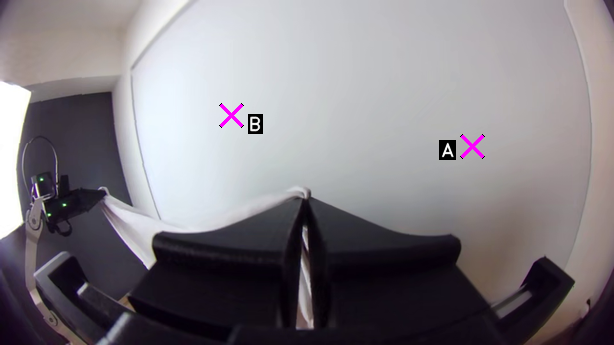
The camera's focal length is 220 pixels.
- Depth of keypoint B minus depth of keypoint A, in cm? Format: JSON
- {"result_cm": 22.3}
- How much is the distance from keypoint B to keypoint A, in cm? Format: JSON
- {"result_cm": 60.0}
